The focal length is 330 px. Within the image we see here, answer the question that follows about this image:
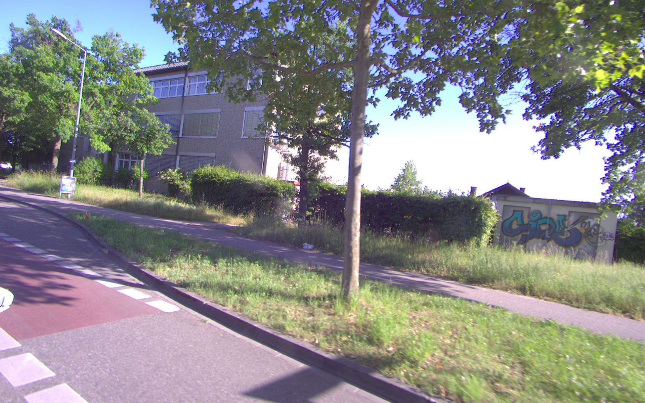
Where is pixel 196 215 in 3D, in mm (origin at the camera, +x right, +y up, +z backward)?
(-5958, -219, -15419)

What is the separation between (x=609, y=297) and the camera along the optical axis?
23.2ft

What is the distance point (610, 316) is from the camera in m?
6.28

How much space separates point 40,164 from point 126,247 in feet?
138

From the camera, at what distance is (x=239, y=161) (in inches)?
1074

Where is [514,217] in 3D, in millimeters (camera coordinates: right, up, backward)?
(9710, -323, -16865)

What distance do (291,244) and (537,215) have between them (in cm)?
1280

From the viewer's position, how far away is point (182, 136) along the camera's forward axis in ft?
102

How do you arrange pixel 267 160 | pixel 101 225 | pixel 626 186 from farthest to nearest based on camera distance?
pixel 267 160, pixel 626 186, pixel 101 225

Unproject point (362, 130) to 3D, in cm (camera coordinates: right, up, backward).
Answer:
(52, 103, -443)

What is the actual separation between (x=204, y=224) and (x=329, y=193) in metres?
5.91

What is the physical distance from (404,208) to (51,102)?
909 inches

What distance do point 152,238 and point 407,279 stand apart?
6559mm

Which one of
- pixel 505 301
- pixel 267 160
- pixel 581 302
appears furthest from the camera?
pixel 267 160

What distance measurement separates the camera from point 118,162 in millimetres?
36346

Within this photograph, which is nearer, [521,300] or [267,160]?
[521,300]

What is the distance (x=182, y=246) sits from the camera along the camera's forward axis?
7870 mm

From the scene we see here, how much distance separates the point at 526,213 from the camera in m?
16.6

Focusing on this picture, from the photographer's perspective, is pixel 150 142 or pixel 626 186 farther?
pixel 150 142

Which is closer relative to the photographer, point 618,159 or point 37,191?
point 618,159

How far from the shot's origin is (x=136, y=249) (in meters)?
7.39

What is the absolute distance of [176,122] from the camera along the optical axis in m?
31.5

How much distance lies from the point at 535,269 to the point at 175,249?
351 inches
